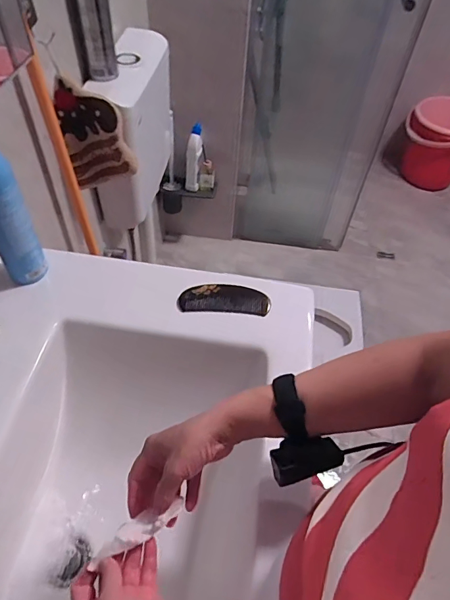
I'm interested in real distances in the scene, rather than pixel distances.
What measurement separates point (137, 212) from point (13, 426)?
64.8 centimetres

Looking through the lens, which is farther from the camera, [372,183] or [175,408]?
[372,183]

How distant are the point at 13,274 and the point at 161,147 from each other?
950mm

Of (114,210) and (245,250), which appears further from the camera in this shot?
(245,250)

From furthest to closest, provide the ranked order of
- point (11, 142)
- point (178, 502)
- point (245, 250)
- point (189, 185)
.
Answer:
point (245, 250) > point (189, 185) > point (11, 142) > point (178, 502)

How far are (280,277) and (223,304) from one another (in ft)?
3.928

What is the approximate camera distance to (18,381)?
674 mm

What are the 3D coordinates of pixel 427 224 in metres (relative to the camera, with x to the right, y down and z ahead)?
(0.922, -0.342, 1.945)

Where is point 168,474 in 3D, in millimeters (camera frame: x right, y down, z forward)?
(-56, 173, 425)

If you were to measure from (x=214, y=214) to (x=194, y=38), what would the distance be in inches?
24.59

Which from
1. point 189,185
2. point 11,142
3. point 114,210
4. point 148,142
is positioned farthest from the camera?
point 189,185

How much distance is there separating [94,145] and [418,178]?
1687 mm

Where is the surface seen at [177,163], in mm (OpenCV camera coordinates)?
(-175, -509, 1595)

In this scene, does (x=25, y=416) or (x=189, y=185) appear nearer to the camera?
(x=25, y=416)

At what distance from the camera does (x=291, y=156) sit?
7.233ft

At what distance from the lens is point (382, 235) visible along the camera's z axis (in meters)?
1.917

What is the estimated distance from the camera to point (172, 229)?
1851 mm

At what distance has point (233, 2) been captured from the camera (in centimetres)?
127.1

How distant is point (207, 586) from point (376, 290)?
140.0cm

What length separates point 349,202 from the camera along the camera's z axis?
1.974 m

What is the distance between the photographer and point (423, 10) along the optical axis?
1763 millimetres

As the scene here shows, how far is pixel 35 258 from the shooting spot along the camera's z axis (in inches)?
26.06

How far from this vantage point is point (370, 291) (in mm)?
1751
